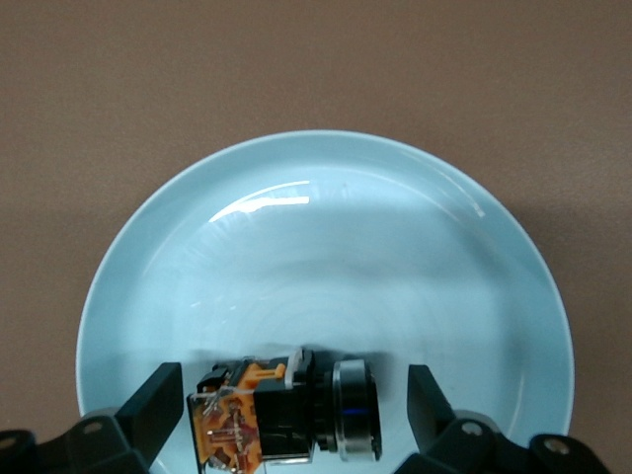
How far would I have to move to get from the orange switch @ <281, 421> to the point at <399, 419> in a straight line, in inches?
2.1 in

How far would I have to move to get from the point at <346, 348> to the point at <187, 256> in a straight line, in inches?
2.9 in

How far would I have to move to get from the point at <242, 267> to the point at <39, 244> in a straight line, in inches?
3.5 in

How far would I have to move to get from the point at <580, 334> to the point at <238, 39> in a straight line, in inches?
7.3 in

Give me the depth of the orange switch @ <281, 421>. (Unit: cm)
13.2 cm

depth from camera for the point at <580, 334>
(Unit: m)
0.157 m

